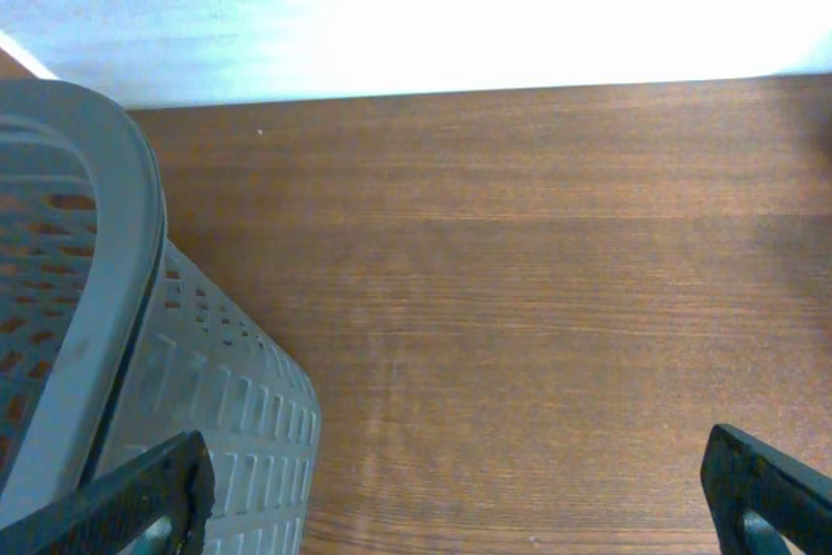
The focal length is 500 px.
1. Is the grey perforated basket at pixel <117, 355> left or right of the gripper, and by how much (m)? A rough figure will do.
left 0.10
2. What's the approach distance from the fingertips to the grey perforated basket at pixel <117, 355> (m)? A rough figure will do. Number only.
0.04
